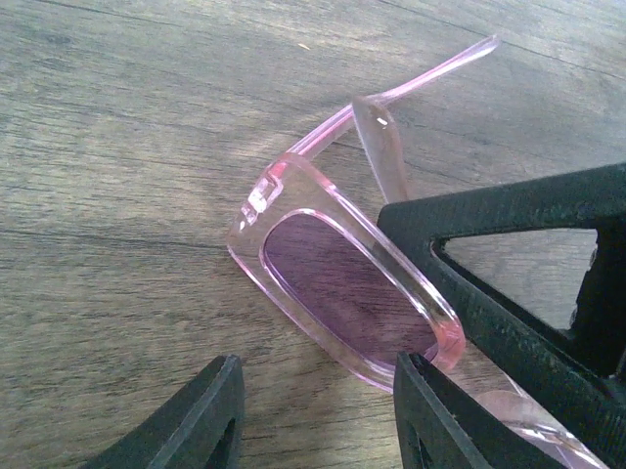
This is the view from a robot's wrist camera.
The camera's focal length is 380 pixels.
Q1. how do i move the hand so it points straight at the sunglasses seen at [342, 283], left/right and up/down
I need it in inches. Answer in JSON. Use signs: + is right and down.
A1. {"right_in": 0.3, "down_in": -0.3}

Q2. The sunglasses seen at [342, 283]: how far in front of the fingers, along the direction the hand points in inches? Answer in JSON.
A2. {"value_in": 1.3}

